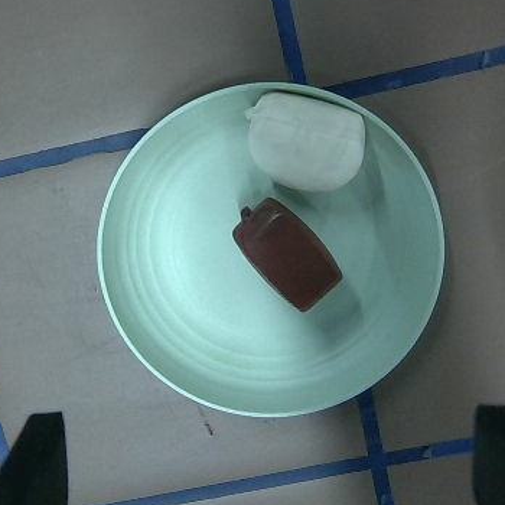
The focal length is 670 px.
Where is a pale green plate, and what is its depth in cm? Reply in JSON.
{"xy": [195, 312], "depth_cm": 41.6}
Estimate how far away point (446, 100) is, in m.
0.392
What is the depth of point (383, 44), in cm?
38.8
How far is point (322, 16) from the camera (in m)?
0.386
